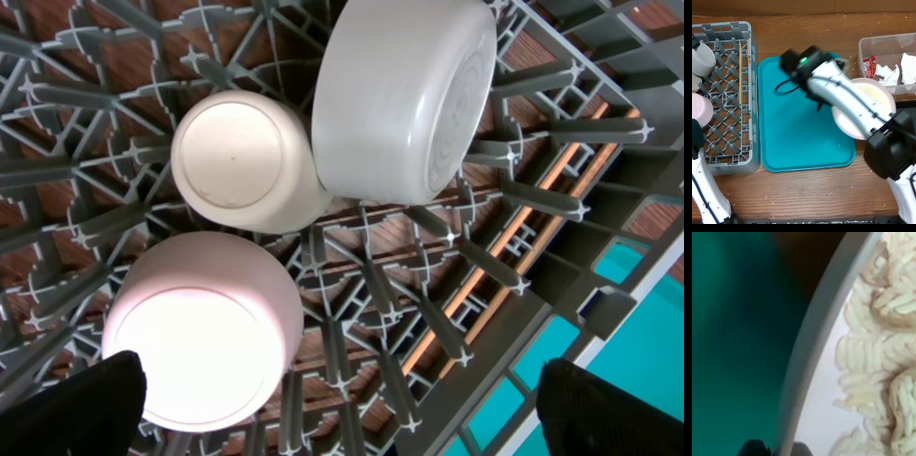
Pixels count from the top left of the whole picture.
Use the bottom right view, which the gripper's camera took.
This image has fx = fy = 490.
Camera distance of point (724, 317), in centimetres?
20.7
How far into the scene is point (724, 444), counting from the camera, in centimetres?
21.7
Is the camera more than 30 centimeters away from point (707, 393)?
no
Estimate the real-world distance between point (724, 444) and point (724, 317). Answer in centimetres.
5.5
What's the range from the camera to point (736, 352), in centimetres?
21.2
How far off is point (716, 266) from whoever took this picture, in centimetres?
20.2
